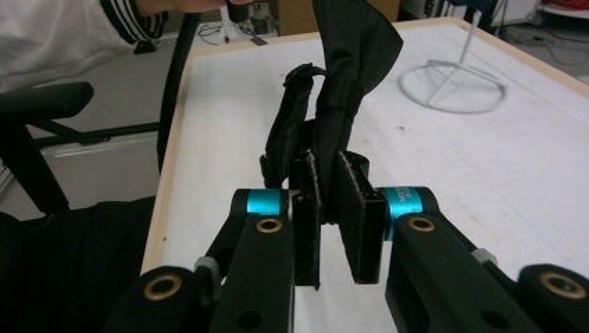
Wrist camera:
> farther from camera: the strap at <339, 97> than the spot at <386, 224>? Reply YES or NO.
YES.
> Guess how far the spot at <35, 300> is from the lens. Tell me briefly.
Close to 32.5 centimeters.
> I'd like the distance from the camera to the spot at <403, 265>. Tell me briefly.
6.4 centimeters from the camera.
